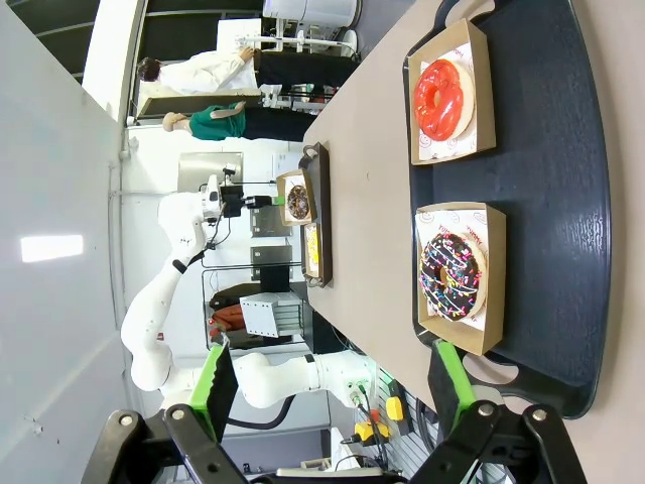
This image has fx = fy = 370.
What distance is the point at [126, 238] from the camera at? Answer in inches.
161.4
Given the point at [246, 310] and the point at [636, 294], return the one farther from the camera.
point at [246, 310]
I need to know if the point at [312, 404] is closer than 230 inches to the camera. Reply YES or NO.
YES.
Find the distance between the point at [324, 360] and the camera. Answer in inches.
42.8
